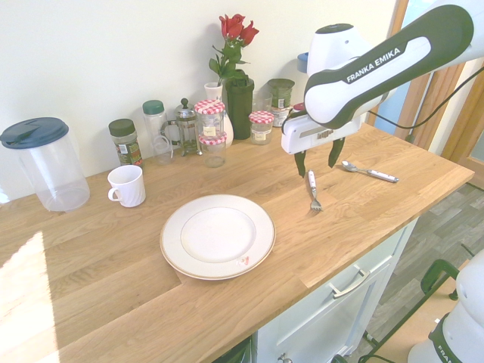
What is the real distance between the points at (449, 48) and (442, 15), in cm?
3.6
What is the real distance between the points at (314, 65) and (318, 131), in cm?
15.4
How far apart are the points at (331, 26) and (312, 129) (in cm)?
20.4
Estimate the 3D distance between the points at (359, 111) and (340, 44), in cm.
13.5
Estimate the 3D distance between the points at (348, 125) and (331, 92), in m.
0.251
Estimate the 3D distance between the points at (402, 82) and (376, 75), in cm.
3.4
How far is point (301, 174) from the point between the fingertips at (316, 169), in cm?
4.9
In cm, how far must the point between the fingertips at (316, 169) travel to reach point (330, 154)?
5.2
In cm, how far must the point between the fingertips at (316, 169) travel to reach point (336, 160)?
5.4
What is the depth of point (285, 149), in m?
0.664
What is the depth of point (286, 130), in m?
0.640
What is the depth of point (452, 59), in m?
0.345
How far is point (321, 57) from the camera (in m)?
0.541
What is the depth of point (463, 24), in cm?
31.6
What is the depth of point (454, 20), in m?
0.318
